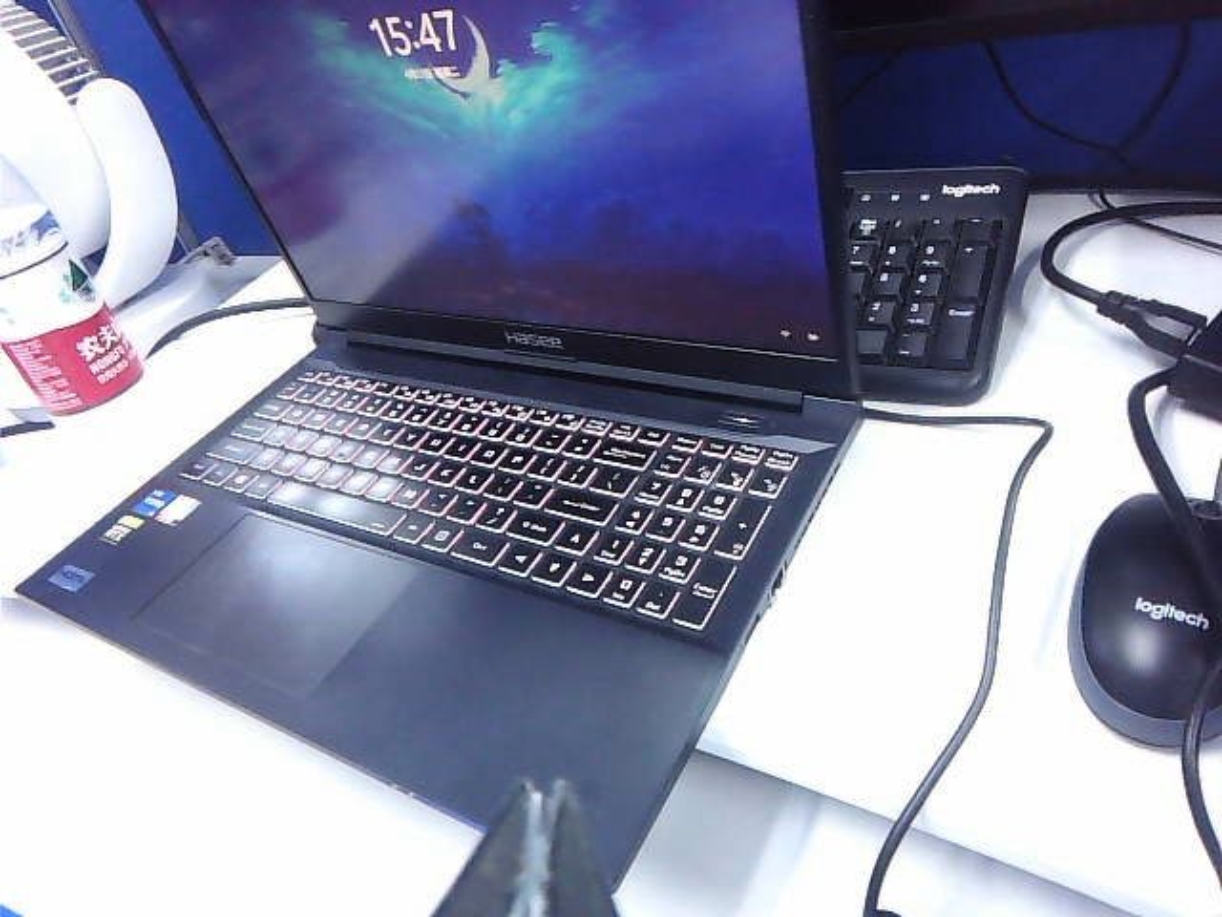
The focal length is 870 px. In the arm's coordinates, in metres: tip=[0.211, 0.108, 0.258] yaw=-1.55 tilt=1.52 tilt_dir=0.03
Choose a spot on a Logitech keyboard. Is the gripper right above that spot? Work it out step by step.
Logitech keyboard: at (928, 276)
Going straight down, the gripper lands: below the picture
Error right in the picture: about 0.134 m
Error up in the picture: about 0.362 m
Picture right, in the arm's axes = (cos(yaw), sin(yaw)) = (cos(-1.55), sin(-1.55)) = (0.021, -1.000)
Picture up, in the arm's axes = (-sin(yaw), cos(yaw)) = (1.000, 0.021)
Move = error right * picture right + error up * picture up = 0.134 * (0.021, -1.000) + 0.362 * (1.000, 0.021) = (0.365, -0.126) m
Goal = tip + move = (0.211, 0.108) + (0.365, -0.126) = (0.576, -0.018) m
Distance to move = sqrt(0.365^2 + (-0.126)^2) = 0.386 m
Lined up (within 0.02 m)? 0.386 >= 0.02, so no
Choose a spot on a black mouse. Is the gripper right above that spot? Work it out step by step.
Black mouse: at (1150, 619)
Going straight down, the gripper lands: below the picture
Error right in the picture: about 0.142 m
Error up in the picture: about 0.139 m
Picture right, in the arm's axes = (cos(yaw), sin(yaw)) = (cos(-1.55), sin(-1.55)) = (0.021, -1.000)
Picture up, in the arm's axes = (-sin(yaw), cos(yaw)) = (1.000, 0.021)
Move = error right * picture right + error up * picture up = 0.142 * (0.021, -1.000) + 0.139 * (1.000, 0.021) = (0.142, -0.139) m
Goal = tip + move = (0.211, 0.108) + (0.142, -0.139) = (0.353, -0.031) m
Distance to move = sqrt(0.142^2 + (-0.139)^2) = 0.199 m
Lined up (within 0.02 m)? 0.199 >= 0.02, so no
